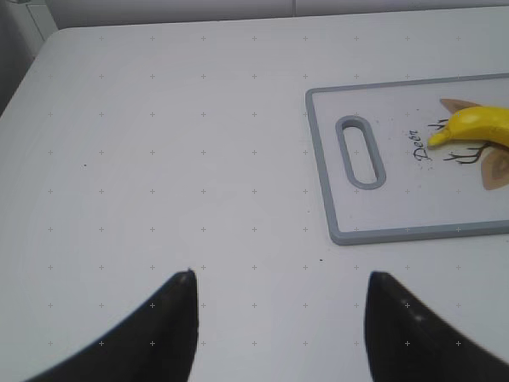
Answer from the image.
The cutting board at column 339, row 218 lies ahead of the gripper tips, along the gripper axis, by 0.271 meters.
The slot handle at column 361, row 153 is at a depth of 0.462 meters.
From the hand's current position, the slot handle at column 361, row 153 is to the right.
